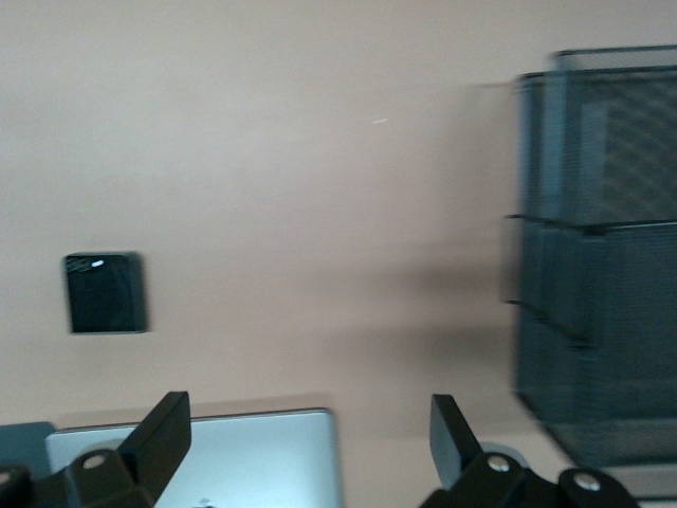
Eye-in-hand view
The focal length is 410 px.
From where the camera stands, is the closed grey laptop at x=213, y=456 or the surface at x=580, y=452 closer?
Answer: surface at x=580, y=452
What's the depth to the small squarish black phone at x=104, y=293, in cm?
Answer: 41.0
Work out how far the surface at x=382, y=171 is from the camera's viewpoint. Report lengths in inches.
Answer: 15.9
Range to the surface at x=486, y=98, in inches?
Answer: 15.5
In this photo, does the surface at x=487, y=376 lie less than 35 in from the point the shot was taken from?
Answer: yes
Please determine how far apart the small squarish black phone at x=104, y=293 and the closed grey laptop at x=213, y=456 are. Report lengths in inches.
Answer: 8.2
